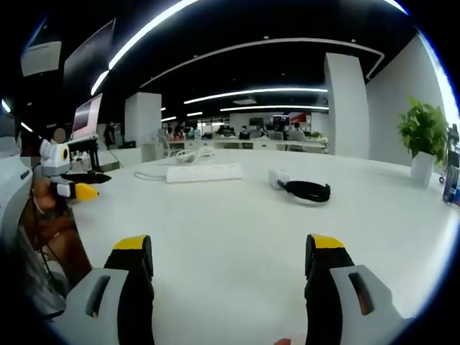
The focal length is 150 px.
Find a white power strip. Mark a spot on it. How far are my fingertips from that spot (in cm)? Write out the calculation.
Where the fingertips would meet: at (241, 233), depth ≈ 12.8 cm
White power strip: at (219, 172), depth ≈ 39.1 cm
Ahead = object depth − fingertip depth = 39.1 − 12.8 = 26.3 cm
Right of the fingertips ≈ -3.6 cm
Down from the fingertips ≈ -5.5 cm
Total distance = √(ahead² + right² + down²) = √(26.3² + (-3.6)² + (-5.5)²) = 27.1 cm
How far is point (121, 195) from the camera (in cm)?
29.1
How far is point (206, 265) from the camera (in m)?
0.126
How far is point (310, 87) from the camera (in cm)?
348.7
